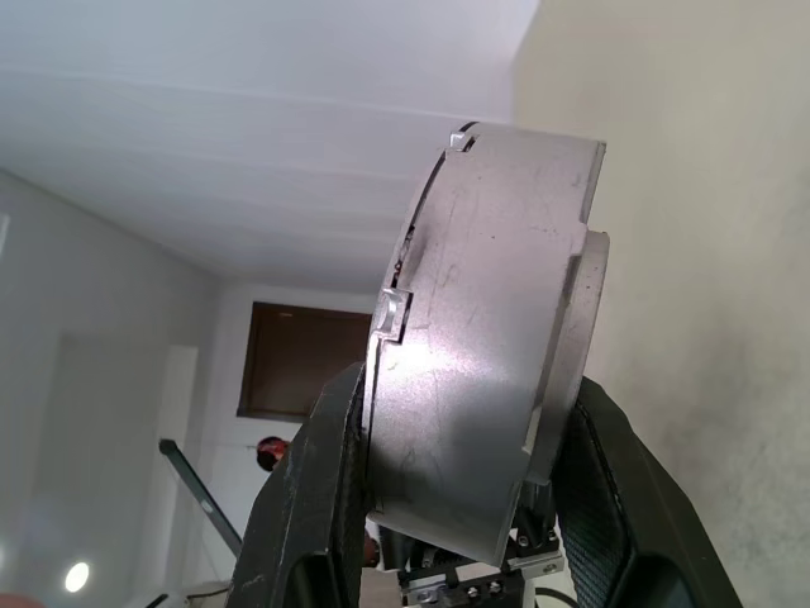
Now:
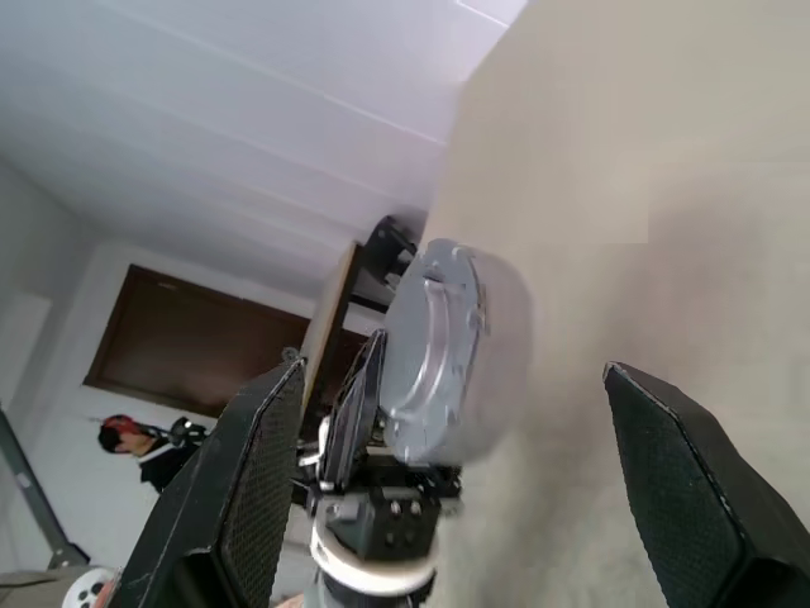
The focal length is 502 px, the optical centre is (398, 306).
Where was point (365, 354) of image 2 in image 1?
moved
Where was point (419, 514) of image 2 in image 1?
moved
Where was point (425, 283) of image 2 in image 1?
moved
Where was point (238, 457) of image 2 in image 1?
on the gripper
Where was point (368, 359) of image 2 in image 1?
moved
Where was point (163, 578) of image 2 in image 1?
on the gripper
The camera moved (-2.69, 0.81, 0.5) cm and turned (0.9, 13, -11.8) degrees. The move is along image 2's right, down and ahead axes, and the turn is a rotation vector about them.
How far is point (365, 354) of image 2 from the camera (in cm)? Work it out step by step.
In image 1: it moved, so can't triangulate
Estimated depth ≈ 20.8 cm
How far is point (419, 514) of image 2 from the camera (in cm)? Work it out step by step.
In image 1: it moved, so can't triangulate
Estimated depth ≈ 21.9 cm
